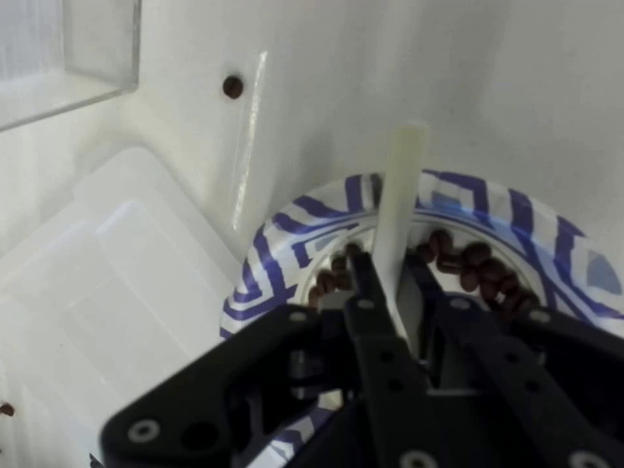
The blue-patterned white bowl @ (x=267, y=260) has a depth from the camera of 17.5 cm.
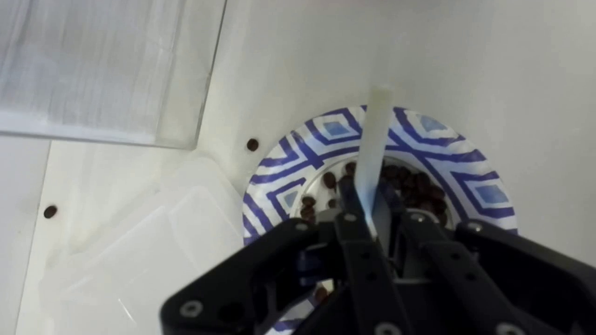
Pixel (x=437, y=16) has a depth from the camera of 21.6 cm.
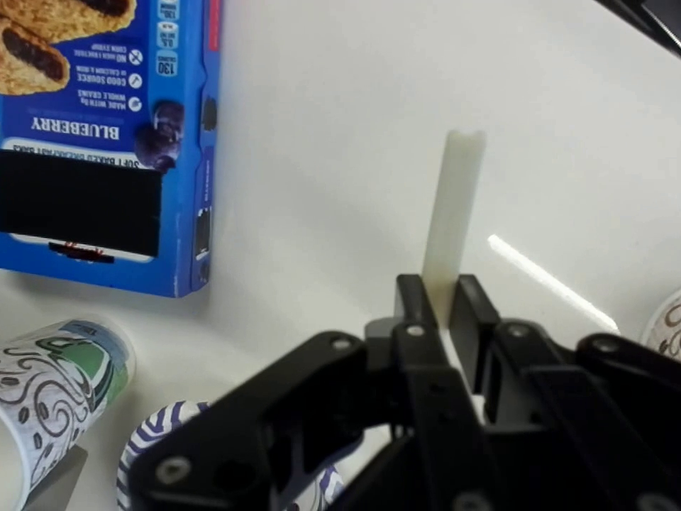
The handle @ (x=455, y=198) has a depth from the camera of 16.0 cm.
